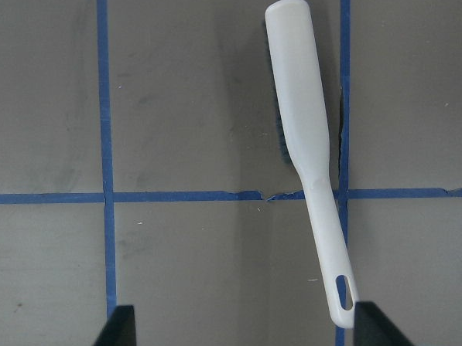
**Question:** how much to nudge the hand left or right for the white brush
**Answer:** 1.9 inches to the right

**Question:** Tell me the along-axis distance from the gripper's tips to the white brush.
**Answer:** 6.2 inches

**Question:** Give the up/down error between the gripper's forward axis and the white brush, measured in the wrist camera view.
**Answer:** 7.0 inches up

